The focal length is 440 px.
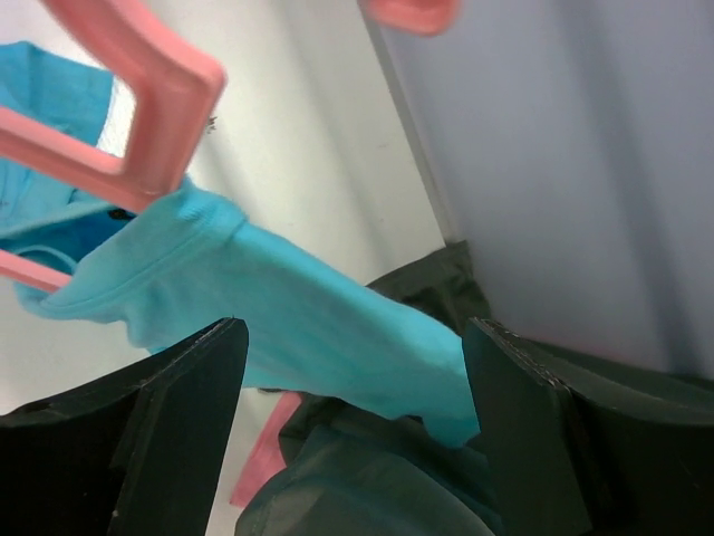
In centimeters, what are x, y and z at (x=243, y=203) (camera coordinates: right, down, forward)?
(-12.2, -7.0, 49.1)

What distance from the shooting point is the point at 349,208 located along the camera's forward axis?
1.849 ft

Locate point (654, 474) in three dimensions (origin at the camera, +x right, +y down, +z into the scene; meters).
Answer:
(0.038, 0.026, 0.054)

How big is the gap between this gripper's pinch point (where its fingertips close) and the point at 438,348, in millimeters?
49

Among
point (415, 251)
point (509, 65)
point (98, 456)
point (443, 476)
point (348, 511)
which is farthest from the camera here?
point (415, 251)

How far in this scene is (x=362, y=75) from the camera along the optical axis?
584 millimetres

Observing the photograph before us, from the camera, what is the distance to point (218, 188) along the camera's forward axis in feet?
1.564

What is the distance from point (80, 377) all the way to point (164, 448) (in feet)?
1.255

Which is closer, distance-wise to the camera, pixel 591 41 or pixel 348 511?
pixel 348 511

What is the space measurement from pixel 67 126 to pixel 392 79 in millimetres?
404

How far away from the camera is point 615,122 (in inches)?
17.29

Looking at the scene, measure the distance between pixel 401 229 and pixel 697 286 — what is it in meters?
0.337

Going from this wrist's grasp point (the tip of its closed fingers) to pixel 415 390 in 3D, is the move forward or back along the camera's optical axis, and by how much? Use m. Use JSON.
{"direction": "forward", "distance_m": 0.068}

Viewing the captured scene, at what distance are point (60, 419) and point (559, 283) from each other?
1.937ft

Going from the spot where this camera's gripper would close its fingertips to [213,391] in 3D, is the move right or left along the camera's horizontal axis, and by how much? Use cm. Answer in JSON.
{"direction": "left", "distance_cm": 3.8}

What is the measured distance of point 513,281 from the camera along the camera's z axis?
24.59 inches

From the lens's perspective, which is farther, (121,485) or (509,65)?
(509,65)

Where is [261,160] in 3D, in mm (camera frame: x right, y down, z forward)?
(-105, -122, 504)

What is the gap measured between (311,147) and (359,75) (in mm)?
131

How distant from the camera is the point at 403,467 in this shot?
0.284m

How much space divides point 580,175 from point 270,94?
36.7cm

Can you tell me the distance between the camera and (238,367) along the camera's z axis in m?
0.142

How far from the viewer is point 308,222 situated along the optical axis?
1.743 ft

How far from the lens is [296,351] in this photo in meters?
0.199

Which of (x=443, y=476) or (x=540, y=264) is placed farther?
(x=540, y=264)

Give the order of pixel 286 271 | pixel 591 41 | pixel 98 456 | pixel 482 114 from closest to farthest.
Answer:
pixel 98 456 < pixel 286 271 < pixel 591 41 < pixel 482 114

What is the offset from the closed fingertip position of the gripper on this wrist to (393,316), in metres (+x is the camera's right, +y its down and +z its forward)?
(0.015, -0.001, 0.020)
